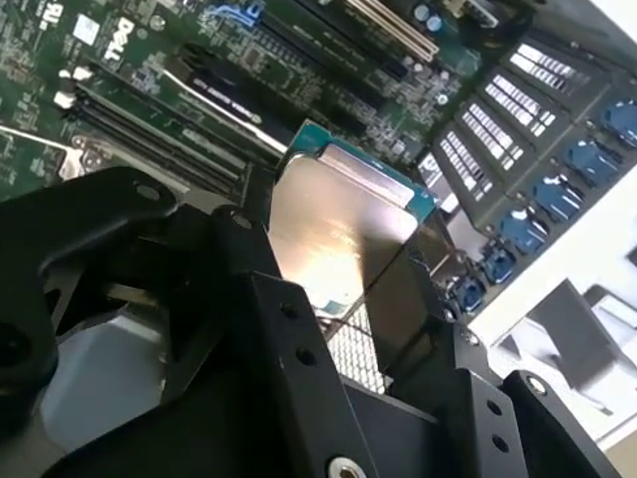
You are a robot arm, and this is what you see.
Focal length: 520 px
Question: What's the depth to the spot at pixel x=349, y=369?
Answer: The spot at pixel x=349, y=369 sits about 316 millimetres away.

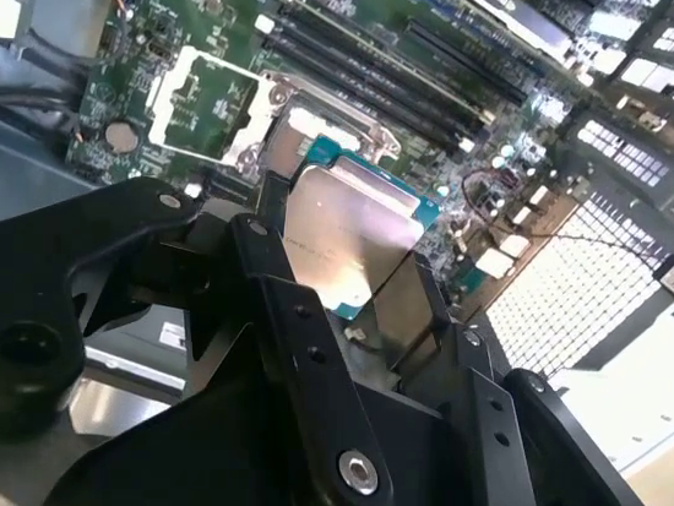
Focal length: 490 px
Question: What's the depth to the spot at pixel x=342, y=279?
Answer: The spot at pixel x=342, y=279 sits about 155 millimetres away.

